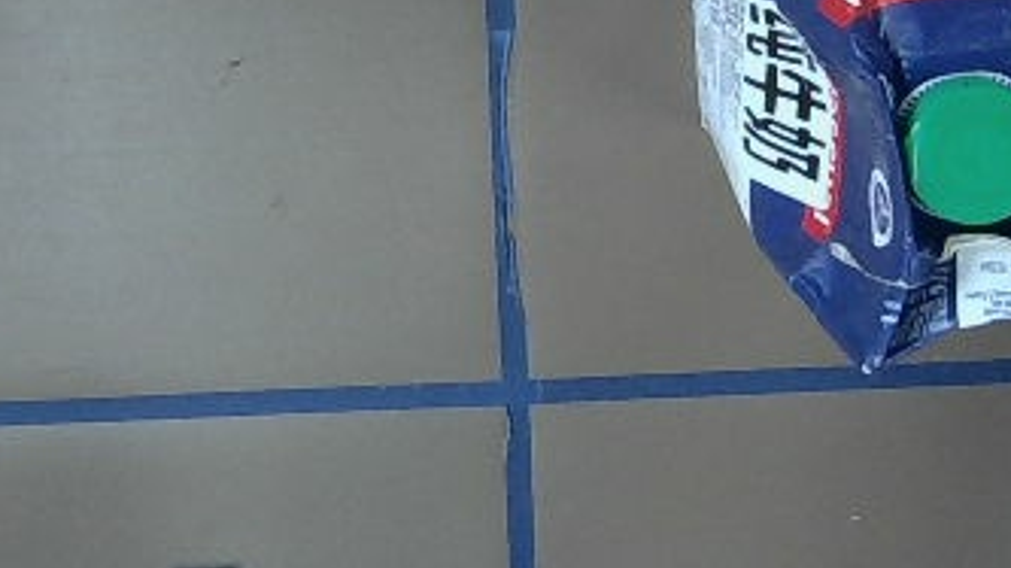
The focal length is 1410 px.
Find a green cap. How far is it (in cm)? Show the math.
Pixel: (985, 156)
Edge pixels: (988, 74), (988, 223)
Size in the image = 223 - 74 = 149 px
True size: about 3.2 cm
Distance = focal length * true size / size in the image = 1410 * 3.2 / 149 = 30.3 cm
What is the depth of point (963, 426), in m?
0.529
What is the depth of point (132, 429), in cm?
52.3
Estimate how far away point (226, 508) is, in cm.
53.2
